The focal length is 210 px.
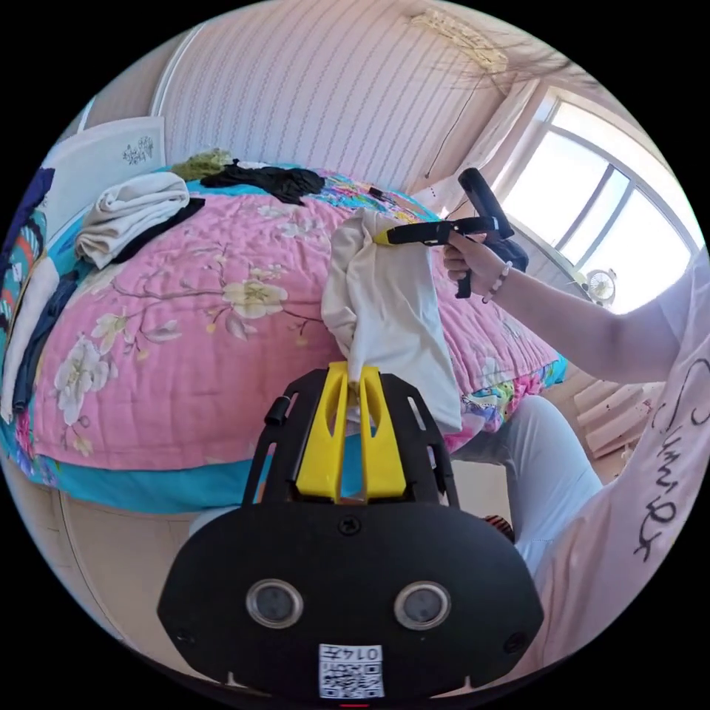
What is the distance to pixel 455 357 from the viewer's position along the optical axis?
16.85 inches

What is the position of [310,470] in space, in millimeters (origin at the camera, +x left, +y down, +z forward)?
(17, 38, 65)

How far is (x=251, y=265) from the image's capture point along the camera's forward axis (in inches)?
14.72

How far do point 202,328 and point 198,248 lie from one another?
264 millimetres

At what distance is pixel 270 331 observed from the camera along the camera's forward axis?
0.309 metres

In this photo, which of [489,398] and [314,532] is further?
[489,398]

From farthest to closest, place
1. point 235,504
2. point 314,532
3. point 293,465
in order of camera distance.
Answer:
point 235,504 > point 293,465 > point 314,532

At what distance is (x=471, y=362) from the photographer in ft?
1.440

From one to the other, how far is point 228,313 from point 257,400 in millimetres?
156

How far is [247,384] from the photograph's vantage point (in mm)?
253

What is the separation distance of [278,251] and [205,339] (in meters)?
0.302

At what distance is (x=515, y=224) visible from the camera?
1.530 meters

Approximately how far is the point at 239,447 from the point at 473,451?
0.723 meters

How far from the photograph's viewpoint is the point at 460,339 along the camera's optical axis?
0.468 m

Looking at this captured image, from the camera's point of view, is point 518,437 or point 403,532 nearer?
point 403,532

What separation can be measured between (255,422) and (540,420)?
653 mm

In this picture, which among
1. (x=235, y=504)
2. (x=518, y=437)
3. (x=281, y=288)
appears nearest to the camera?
(x=235, y=504)

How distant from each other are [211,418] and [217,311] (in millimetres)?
174

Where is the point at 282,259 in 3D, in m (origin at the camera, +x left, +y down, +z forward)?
(0.176, -0.234, 0.427)

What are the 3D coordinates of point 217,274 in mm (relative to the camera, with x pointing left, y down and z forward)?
(269, -164, 322)

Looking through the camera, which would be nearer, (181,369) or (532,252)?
(181,369)

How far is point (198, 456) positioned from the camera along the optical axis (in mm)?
191

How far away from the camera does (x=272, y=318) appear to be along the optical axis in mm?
324
